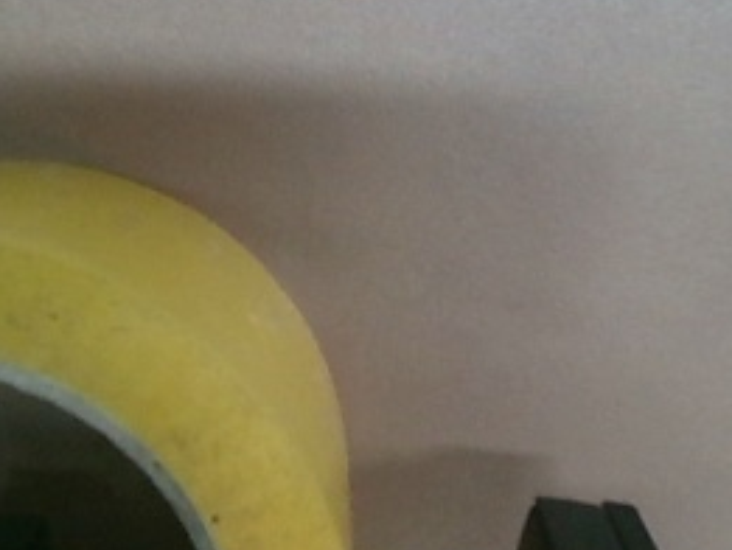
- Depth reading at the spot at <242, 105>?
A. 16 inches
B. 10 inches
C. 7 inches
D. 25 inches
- C.
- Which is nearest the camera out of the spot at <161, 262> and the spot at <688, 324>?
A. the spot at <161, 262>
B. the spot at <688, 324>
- A.
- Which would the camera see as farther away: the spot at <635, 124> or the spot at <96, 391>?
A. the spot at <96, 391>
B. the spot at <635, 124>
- B.
